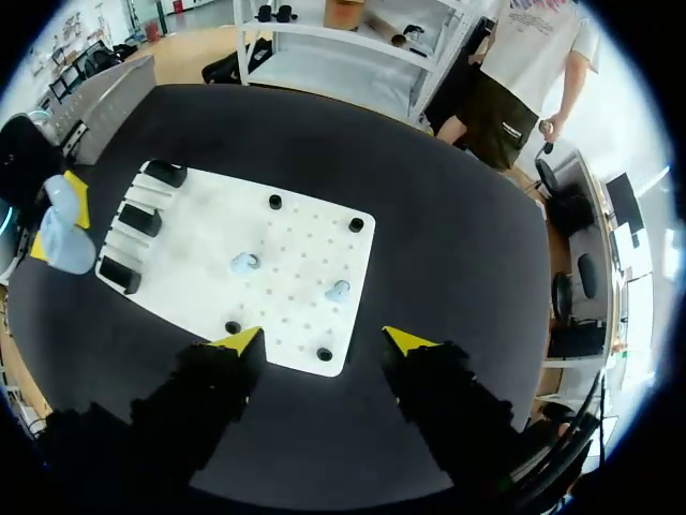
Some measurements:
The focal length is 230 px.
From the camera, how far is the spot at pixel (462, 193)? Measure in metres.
0.27 metres

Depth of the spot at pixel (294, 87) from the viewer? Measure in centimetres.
116 centimetres

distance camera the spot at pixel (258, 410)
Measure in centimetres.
16 centimetres

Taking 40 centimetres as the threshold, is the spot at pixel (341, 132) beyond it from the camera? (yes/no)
no

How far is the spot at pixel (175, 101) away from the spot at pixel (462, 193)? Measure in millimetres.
475 millimetres

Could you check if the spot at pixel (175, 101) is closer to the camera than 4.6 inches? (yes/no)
no

